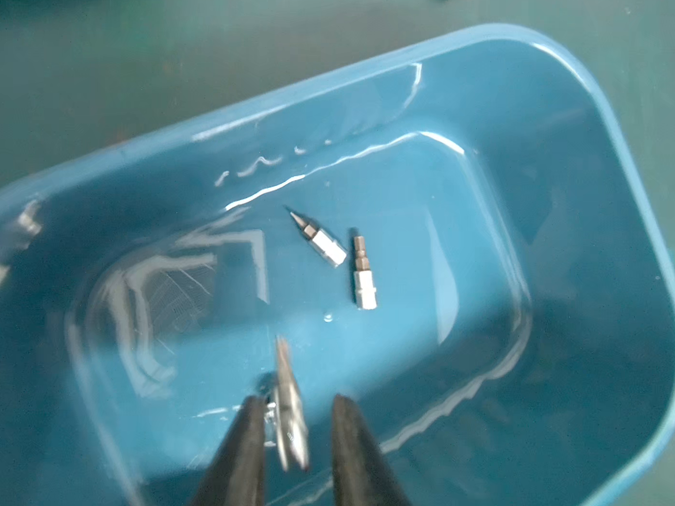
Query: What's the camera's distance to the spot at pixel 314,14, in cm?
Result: 16.4
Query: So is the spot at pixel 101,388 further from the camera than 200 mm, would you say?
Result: nope
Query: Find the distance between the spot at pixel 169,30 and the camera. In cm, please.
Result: 14.1
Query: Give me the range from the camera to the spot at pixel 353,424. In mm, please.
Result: 83
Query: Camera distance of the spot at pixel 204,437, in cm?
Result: 14.3
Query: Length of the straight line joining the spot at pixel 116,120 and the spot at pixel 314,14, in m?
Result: 0.111
